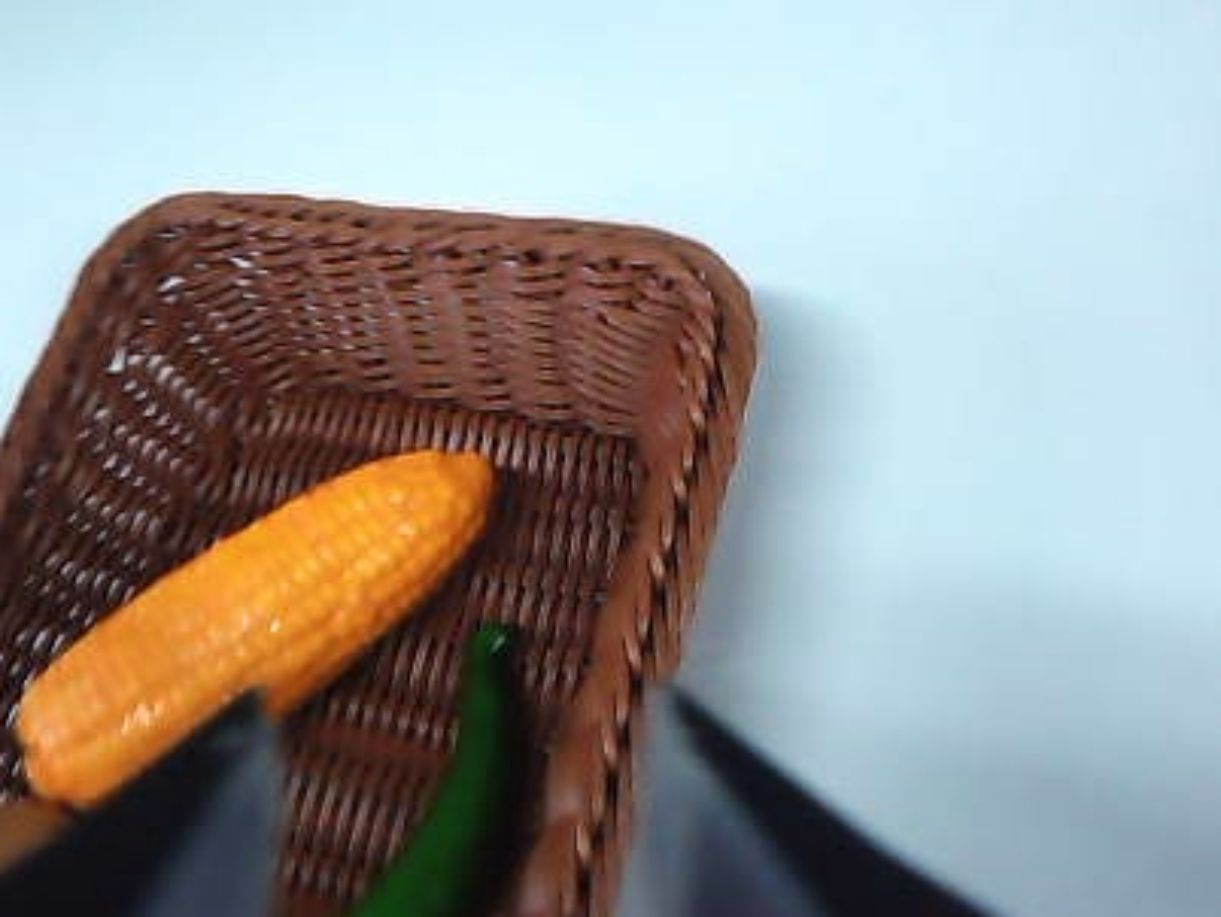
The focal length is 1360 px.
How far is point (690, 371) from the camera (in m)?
0.32
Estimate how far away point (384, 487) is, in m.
0.34
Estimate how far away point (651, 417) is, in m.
0.35
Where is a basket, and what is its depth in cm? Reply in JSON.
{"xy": [381, 314], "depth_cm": 38.4}
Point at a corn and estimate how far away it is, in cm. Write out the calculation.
Location: (262, 614)
Opposite edges: (26, 763), (494, 482)
Size in the image = sqrt((494 - 26)**2 + (763 - 482)**2) = 546 px
Actual size ~ 13.3 cm
Distance from the camera = focal length * actual size / size in the image = 1360 * 13.3 / 546 = 33.1 cm
